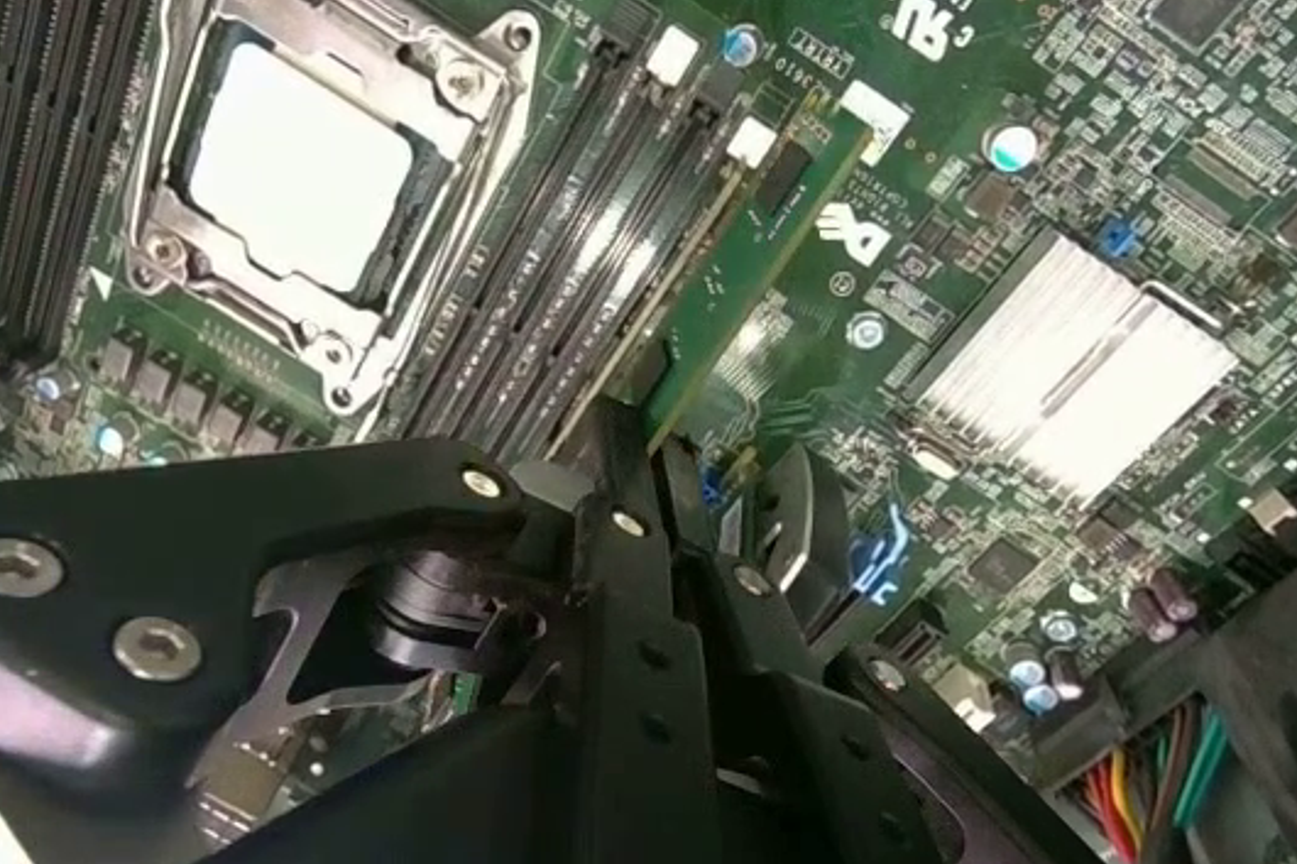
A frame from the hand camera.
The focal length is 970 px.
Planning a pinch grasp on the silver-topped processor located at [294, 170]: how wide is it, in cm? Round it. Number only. 4
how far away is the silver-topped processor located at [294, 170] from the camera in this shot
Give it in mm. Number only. 207
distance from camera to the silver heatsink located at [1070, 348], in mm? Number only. 188
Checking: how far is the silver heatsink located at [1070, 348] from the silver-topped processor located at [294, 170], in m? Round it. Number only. 0.16
